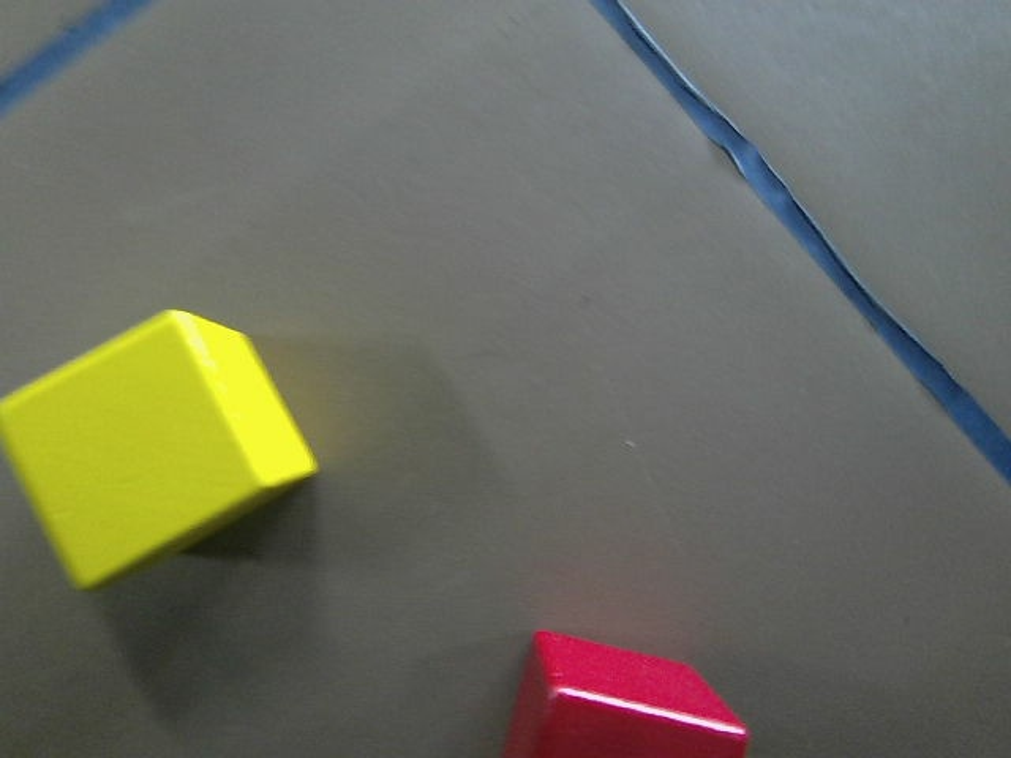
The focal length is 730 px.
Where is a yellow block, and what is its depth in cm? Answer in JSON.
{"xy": [142, 446], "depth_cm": 17.0}
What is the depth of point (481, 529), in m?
0.221
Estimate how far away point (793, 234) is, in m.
0.232
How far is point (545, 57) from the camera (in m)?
0.231
